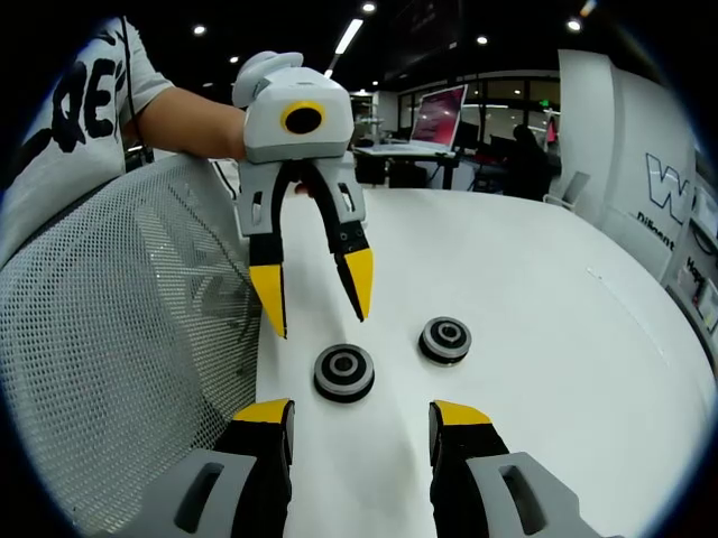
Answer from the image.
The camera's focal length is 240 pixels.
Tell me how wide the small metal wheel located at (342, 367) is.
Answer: 4.1 cm
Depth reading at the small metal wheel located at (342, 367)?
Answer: 15.7 cm
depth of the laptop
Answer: 60.4 cm
